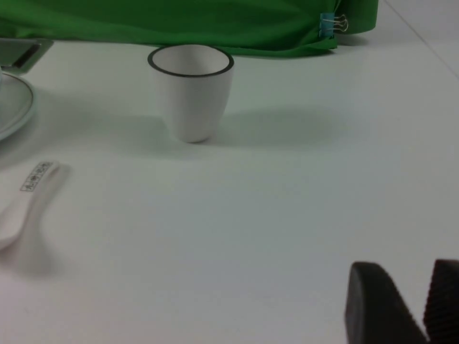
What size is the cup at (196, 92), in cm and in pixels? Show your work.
True size ≈ 9.2 cm
Opposite edges: (187, 44), (205, 139)
Apparent size = sqrt((205 - 187)^2 + (139 - 44)^2) = 97 px
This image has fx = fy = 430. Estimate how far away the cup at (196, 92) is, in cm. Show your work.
Distance = focal length * true size / apparent size = 430 * 9.2 / 97 = 40.8 cm
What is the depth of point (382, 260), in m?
0.32
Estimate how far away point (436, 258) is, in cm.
32.5
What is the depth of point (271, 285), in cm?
29.3
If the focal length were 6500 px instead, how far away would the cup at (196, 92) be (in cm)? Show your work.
Distance = focal length * true size / apparent size = 6500 * 9.2 / 97 = 616.5 cm
